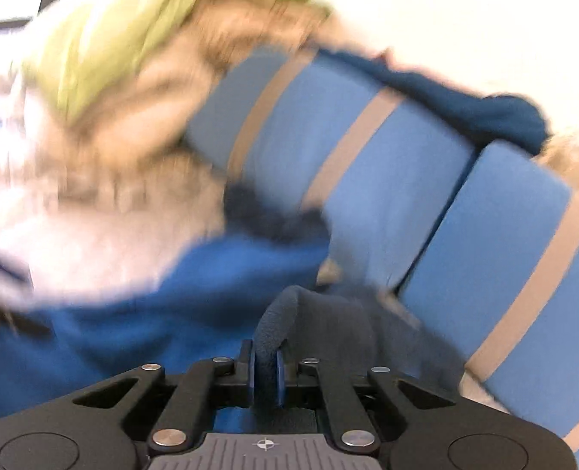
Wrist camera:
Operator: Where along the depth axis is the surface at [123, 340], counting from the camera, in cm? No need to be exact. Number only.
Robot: 26
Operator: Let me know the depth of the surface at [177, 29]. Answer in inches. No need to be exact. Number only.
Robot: 24
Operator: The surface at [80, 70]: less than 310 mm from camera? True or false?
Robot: False.
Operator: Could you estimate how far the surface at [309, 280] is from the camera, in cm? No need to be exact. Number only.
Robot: 42
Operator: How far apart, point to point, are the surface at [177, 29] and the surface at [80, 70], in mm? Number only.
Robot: 281
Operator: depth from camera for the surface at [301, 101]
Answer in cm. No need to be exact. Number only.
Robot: 58
